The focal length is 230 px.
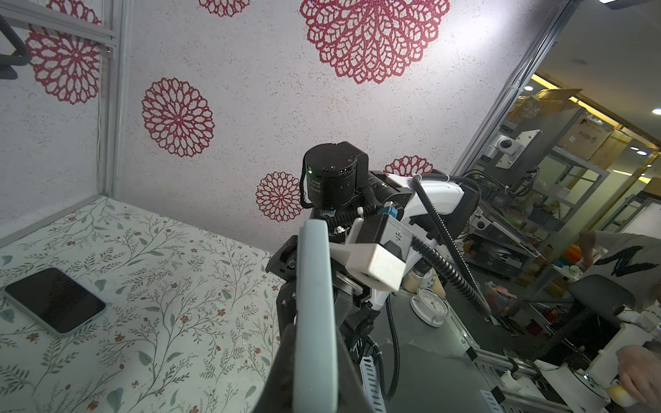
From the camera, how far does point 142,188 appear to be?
77.3cm

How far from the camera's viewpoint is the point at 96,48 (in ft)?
1.907

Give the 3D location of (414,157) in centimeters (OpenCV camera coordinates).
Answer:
(33.3, -14.3, 74.2)

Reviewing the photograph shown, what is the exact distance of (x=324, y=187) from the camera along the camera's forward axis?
0.832 ft

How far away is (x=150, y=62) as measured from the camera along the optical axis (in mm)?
636

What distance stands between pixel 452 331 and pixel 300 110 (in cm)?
87.8

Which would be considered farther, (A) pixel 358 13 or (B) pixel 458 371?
(B) pixel 458 371

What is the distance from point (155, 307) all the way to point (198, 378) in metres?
0.171

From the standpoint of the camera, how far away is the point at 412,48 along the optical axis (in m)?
0.628

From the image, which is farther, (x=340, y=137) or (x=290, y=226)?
(x=290, y=226)

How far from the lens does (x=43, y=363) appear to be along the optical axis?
0.349 m

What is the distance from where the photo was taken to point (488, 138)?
0.695 meters

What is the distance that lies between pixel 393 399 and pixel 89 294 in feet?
2.194

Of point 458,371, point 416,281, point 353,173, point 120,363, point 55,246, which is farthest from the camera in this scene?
point 416,281

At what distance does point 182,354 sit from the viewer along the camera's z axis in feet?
1.419

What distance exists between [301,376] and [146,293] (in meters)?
0.581

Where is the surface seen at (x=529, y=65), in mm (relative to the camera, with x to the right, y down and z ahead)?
(597, -354, 630)
